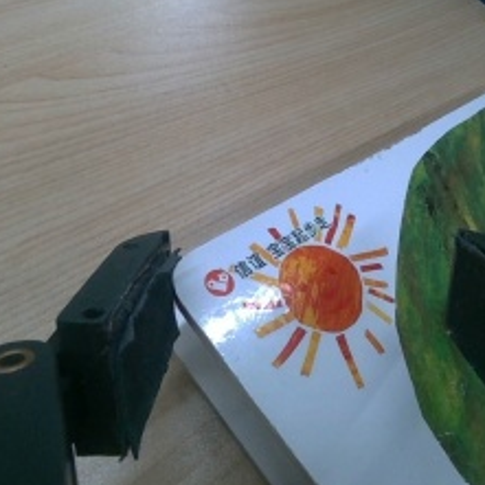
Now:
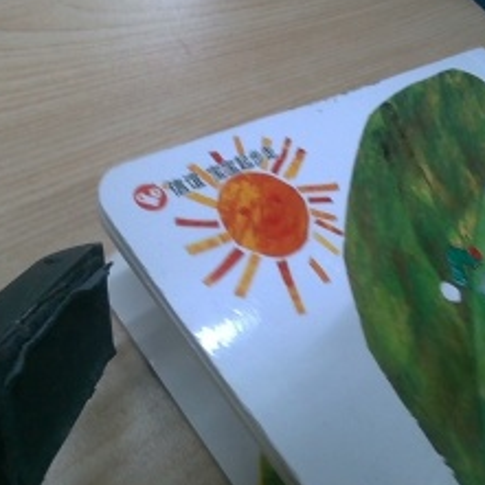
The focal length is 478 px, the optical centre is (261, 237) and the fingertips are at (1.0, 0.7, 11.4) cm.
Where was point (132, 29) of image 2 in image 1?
[173, 70]
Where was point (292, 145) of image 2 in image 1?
[343, 212]
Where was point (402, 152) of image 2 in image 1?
[446, 206]
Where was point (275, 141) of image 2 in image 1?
[326, 209]
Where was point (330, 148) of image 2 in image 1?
[378, 210]
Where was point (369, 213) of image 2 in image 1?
[417, 276]
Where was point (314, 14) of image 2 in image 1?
[347, 44]
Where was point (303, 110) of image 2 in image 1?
[351, 172]
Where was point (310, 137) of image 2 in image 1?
[359, 200]
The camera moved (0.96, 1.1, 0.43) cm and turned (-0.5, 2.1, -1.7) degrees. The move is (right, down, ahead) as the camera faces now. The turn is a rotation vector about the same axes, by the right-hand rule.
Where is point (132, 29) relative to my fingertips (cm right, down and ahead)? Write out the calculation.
Match in image 1: (173, 70)
Lens distortion: small
Corrected for the turn = (173, 70) rotated by (0.5, -2.1, 1.7) degrees = (160, 61)
Shift in y = 61 - 29 = 32 px
Pixels from centre = 61 - 237 = -176 px
Depth = (focal length × move down - pixels from centre × move ahead) / shift = (478 × 1.1 - (-176) × 0.43) / 32 = (525.8 - (-75.68)) / 32 = 601.48 / 32 = 18.8 cm
Right of the camera = (x - centre x) × depth / focal length = (132 - 261) × 18.8 / 478 = -5.1 cm
Down from the camera = (y - centre y) × depth / focal length = (29 - 237) × 18.8 / 478 = -8.2 cm
Offset = (right, down, depth) - fingertips = (-5.1, -8.2, 18.8) - (1.0, 0.7, 11.4) = (-6.1, -8.9, 7.4) cm
Between the fingers? no
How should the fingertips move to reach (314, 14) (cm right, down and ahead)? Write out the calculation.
Match in image 1: (347, 44)
Lens distortion: small
Corrected for the turn = (347, 44) rotated by (0.5, -2.1, 1.7) degrees = (335, 43)
Shift in y = 43 - 14 = 29 px
Pixels from centre = 43 - 237 = -194 px
Depth = (focal length × move down - pixels from centre × move ahead) / shift = (478 × 1.1 - (-194) × 0.43) / 29 = (525.8 - (-83.42)) / 29 = 609.22 / 29 = 21.0 cm
Right of the camera = (x - centre x) × depth / focal length = (314 - 261) × 21.0 / 478 = 2.3 cm
Down from the camera = (y - centre y) × depth / focal length = (14 - 237) × 21.0 / 478 = -9.8 cm
Offset = (right, down, depth) - fingertips = (2.3, -9.8, 21.0) - (1.0, 0.7, 11.4) = (1.3, -10.5, 9.6) cm
Between the fingers? no
